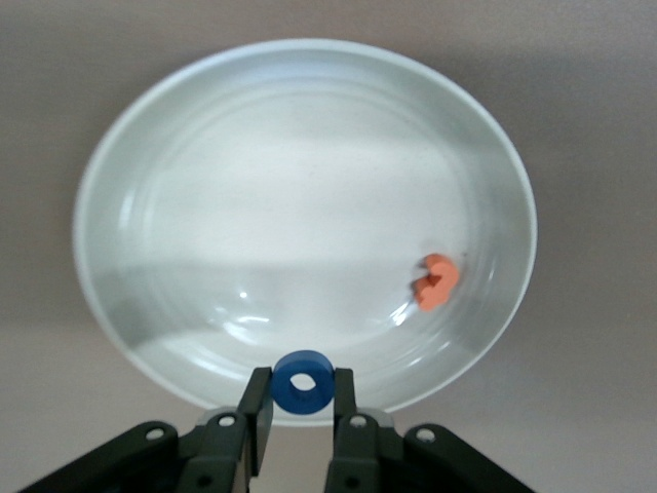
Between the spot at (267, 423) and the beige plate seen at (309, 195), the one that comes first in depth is the spot at (267, 423).
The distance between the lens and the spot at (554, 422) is 28.2 cm.
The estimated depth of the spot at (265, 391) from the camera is 14.2 cm.
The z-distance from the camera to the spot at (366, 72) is 14.7 cm.
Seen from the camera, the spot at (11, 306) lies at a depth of 20.5 cm.
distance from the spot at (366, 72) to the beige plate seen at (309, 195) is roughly 5.8 cm
